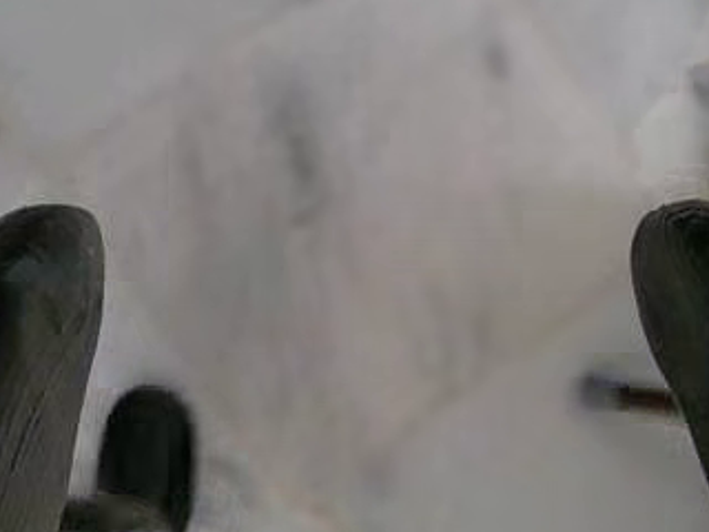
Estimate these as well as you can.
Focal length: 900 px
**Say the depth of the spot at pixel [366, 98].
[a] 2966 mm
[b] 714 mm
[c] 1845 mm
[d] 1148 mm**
b

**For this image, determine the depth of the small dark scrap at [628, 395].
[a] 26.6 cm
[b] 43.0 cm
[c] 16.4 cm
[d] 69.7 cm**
d

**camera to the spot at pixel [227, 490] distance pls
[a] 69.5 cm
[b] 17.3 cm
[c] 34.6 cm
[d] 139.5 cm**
a

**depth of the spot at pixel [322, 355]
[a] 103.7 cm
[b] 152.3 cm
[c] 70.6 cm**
c

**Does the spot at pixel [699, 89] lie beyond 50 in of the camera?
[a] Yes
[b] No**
b

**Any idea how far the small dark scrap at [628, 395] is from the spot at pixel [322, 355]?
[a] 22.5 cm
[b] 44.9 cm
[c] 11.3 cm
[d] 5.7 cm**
a

